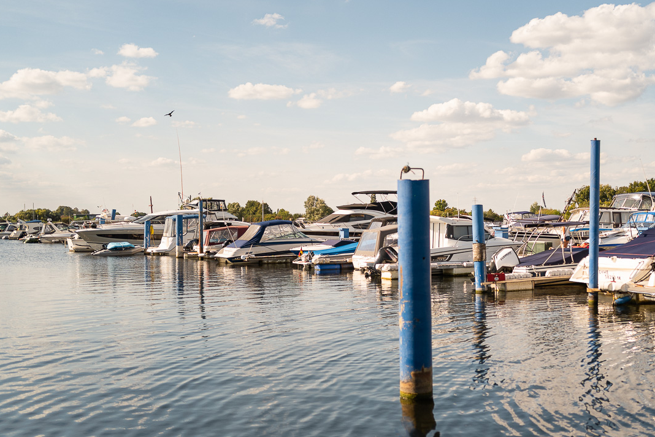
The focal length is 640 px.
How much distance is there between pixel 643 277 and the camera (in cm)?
1614

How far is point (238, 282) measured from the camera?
1072 inches

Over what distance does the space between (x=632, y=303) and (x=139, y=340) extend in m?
12.9

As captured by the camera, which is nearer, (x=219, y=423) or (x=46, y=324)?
(x=219, y=423)

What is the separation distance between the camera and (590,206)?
16531 mm

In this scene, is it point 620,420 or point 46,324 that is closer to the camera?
point 620,420

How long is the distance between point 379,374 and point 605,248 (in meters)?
13.8

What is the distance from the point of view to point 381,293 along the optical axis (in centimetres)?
2215

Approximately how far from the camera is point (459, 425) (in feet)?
23.8

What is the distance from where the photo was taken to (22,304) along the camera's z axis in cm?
2079

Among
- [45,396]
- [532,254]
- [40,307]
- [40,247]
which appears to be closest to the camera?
[45,396]

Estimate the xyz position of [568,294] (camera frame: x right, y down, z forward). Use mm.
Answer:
(7795, 2475, 19790)

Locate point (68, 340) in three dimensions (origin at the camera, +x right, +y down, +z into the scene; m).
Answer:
(-5.40, 2.59, 14.04)

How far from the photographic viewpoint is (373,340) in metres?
12.9

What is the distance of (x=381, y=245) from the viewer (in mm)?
28619

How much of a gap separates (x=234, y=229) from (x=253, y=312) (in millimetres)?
28019

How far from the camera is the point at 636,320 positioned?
1441cm

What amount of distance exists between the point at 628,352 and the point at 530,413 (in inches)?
171

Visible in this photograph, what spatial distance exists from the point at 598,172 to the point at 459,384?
968 cm

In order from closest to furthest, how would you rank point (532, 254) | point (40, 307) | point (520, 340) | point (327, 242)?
1. point (520, 340)
2. point (40, 307)
3. point (532, 254)
4. point (327, 242)

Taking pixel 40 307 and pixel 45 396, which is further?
pixel 40 307

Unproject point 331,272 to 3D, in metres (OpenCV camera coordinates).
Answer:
(0.26, 2.67, 31.12)

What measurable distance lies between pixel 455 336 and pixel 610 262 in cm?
704
